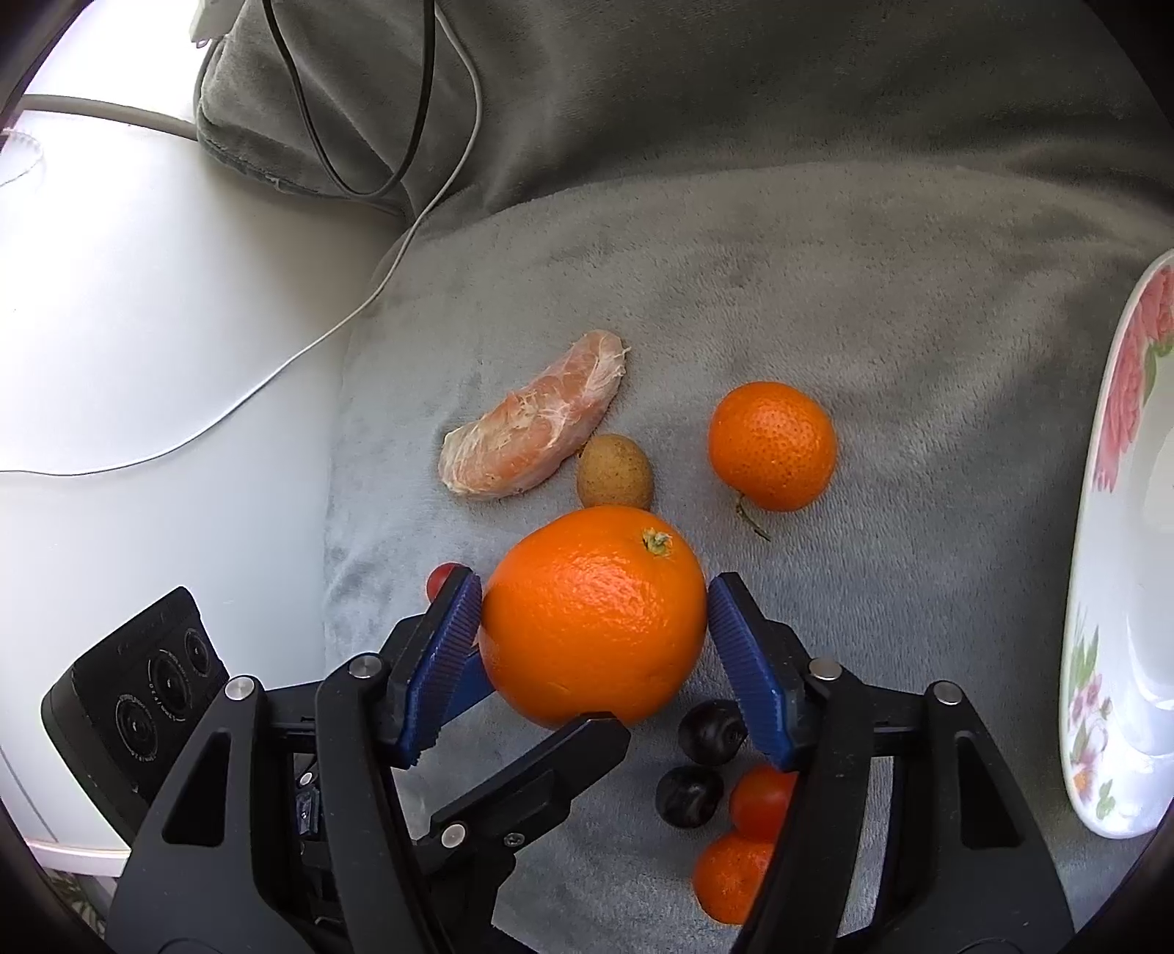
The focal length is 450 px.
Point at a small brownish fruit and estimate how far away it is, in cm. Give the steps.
Position in the image: (613, 465)
Edge pixels: (578, 469), (652, 473)
Apparent size = √((652 − 578)² + (473 − 469)²) = 74 px
Actual size ≈ 2.4 cm
Distance from the camera = focal length × actual size / apparent size = 450 × 2.4 / 74 = 14.6 cm
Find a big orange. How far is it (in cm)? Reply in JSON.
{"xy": [593, 610], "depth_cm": 10.0}
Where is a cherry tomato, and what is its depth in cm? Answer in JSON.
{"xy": [760, 800], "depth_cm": 9.9}
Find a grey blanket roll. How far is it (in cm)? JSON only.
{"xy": [902, 210], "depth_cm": 10.5}
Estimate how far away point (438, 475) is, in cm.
22.4
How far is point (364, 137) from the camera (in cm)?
18.3
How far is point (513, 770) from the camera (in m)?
0.09
